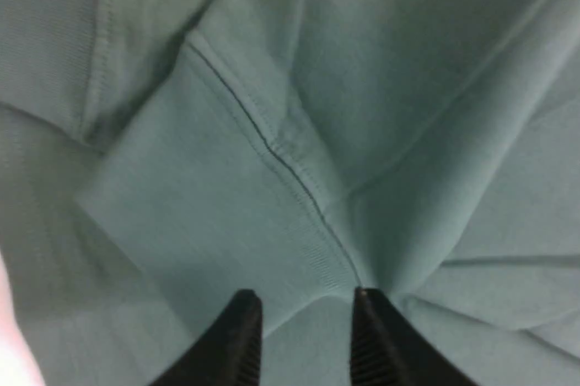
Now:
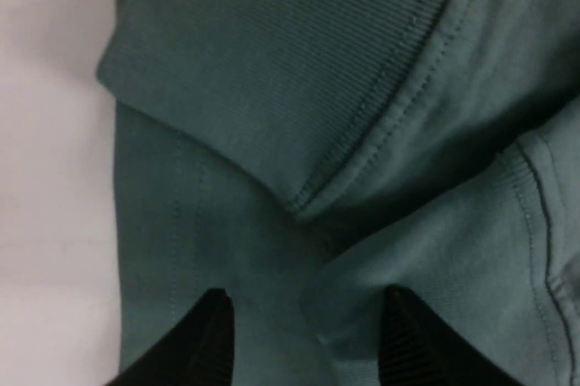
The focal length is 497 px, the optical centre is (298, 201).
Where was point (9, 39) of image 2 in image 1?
out of view
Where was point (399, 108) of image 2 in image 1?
[102, 38]
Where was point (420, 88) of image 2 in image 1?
[108, 21]
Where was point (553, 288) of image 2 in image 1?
[274, 150]
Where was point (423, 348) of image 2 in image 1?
on the gripper
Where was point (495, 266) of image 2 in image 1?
[211, 136]
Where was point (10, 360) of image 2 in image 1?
out of view
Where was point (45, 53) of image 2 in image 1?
out of view
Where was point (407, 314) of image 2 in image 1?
on the gripper
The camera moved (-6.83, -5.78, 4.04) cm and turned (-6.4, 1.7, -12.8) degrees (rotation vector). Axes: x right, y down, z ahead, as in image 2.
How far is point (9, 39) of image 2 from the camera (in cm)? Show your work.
Same point in image 1: out of view, so can't triangulate
Depth by eye: about 10.9 cm
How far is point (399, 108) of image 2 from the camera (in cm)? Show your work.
Same point in image 1: (102, 38)
Lens distortion: small
With the camera's turn undone = (102, 38) rotated by (6.4, -1.7, 12.8) degrees = (125, -72)
Shift in x = 125 - 399 = -274 px
Pixels from centre = 125 - 298 = -173 px
Depth = (focal length * move right - pixels from centre * move ahead) / shift = (497 * (-6.83) - (-173) * 4.04) / (-274) = (-3394.51 - (-698.92)) / (-274) = -2695.59 / (-274) = 9.8 cm
